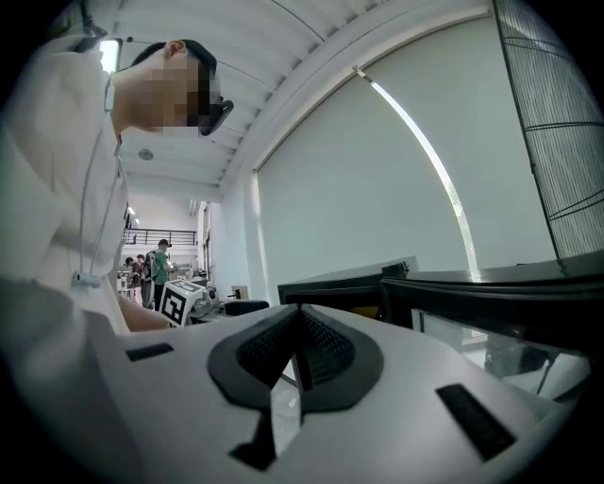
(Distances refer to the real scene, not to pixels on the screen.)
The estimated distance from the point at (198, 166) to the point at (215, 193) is 0.724 meters.
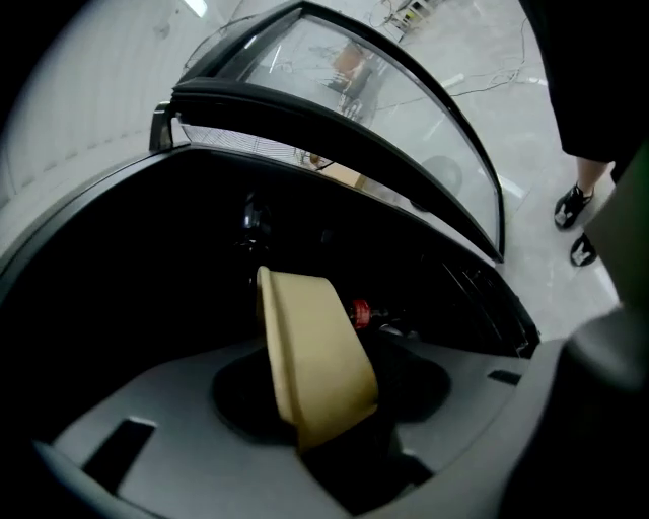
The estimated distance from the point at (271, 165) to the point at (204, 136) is 0.533 meters.
